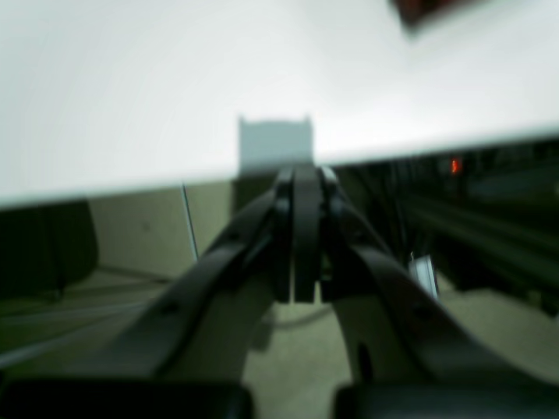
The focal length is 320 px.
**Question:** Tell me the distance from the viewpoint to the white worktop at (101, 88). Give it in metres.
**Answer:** 0.167 m

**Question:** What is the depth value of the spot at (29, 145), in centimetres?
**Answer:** 18.0 cm

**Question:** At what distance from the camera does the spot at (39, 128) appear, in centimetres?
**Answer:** 17.8 cm

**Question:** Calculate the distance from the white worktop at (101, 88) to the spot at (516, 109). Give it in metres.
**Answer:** 0.195 m

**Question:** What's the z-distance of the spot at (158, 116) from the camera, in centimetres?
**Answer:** 16.2 cm

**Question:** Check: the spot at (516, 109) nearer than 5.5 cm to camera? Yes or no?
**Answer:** No

